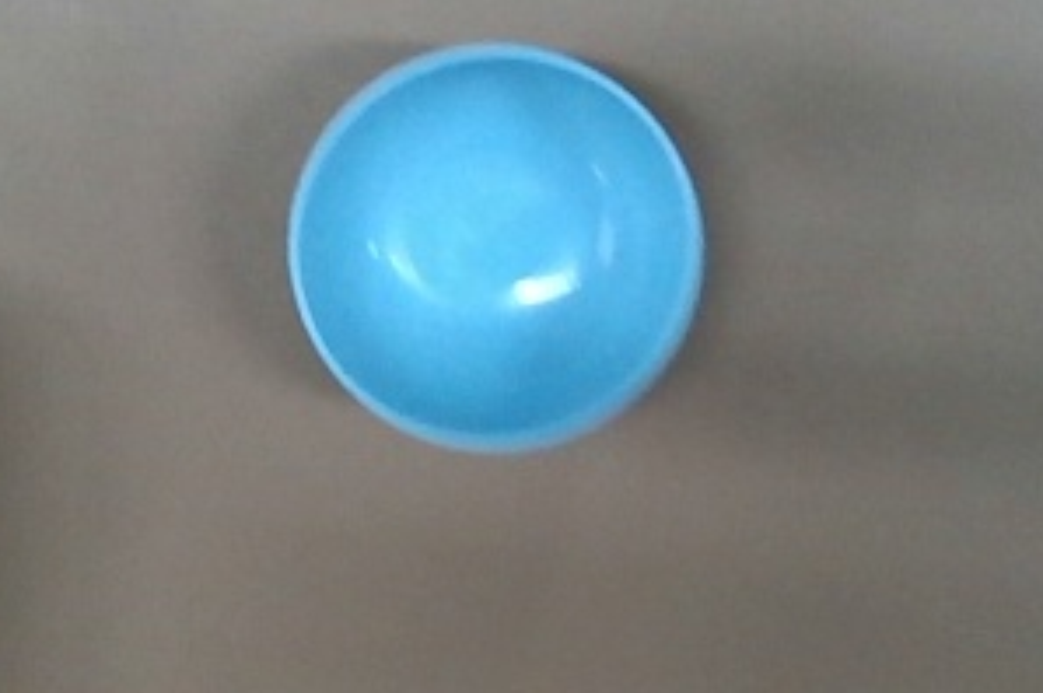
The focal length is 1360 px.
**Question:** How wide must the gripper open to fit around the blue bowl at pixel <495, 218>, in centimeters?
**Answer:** 13.6

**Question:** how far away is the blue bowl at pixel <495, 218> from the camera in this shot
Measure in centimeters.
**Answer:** 49.2

